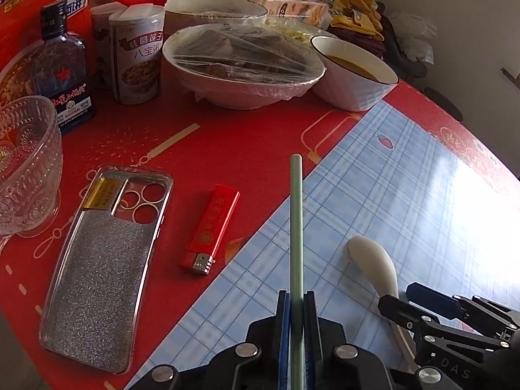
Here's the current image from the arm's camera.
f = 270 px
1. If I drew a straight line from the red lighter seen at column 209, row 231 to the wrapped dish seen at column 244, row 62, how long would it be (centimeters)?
~18.4 centimeters
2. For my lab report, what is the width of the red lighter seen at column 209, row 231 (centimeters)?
~2.3 centimeters
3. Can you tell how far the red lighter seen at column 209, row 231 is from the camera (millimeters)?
~206 millimeters
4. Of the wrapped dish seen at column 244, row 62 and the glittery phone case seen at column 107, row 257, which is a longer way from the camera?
the wrapped dish
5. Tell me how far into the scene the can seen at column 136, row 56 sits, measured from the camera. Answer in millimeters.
~209 millimeters
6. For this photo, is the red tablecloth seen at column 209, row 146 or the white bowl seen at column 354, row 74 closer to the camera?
the red tablecloth
